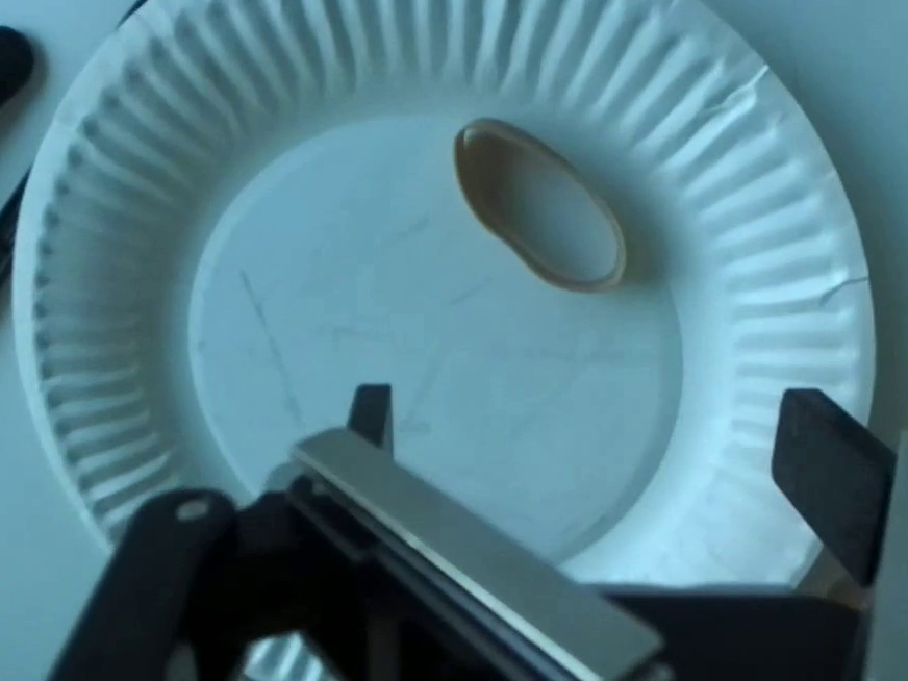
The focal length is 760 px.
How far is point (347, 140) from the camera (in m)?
0.204
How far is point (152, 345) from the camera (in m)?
0.229
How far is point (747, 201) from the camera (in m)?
0.185
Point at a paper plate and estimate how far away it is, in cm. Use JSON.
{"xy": [261, 266], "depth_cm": 21.8}
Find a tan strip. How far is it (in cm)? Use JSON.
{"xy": [475, 182], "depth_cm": 20.0}
